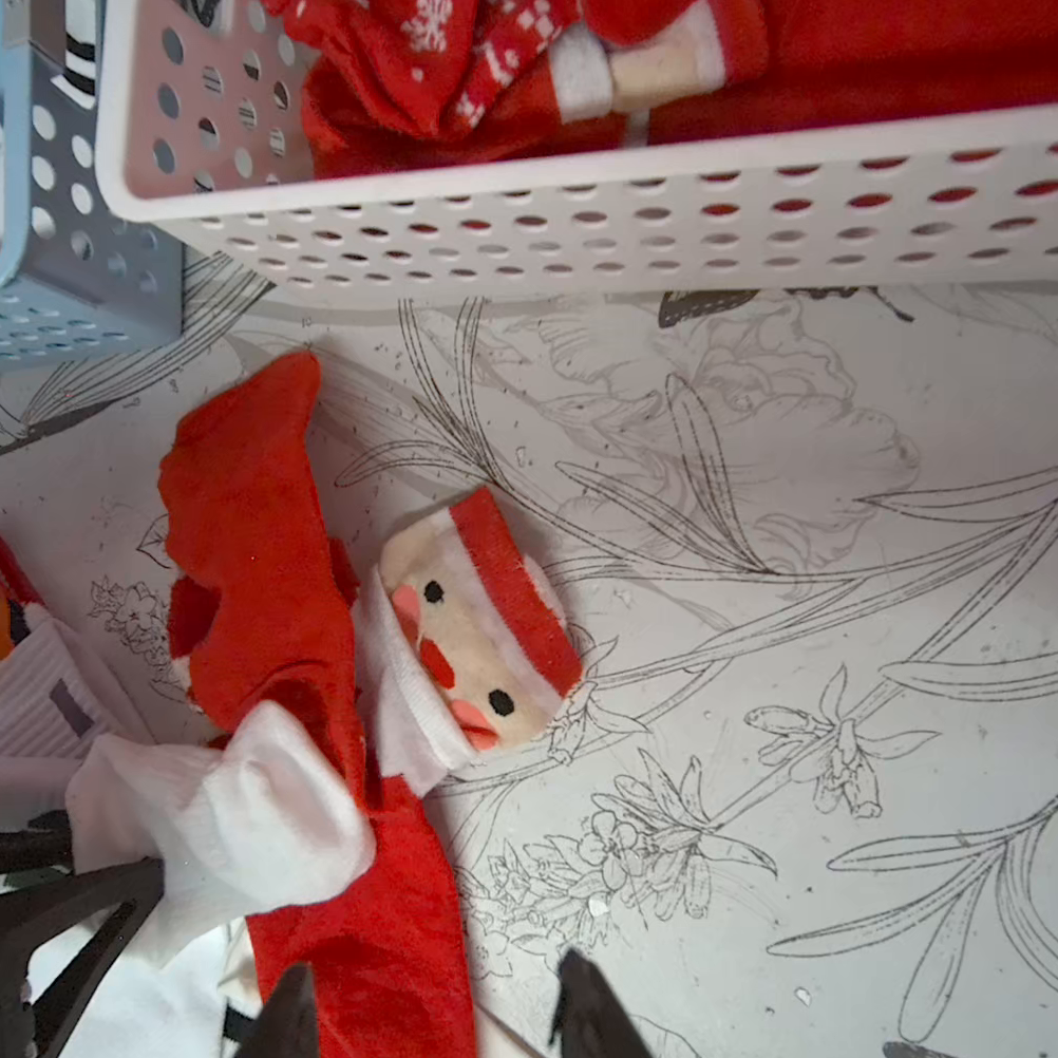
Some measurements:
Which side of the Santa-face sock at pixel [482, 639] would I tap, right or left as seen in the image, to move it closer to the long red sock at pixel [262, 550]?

right

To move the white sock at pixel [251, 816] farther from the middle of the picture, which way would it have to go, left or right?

left

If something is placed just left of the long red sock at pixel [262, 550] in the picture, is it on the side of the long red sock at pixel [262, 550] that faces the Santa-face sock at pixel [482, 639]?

no

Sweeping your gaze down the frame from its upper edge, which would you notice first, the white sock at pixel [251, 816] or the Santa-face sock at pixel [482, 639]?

the Santa-face sock

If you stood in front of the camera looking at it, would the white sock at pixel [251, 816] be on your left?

no

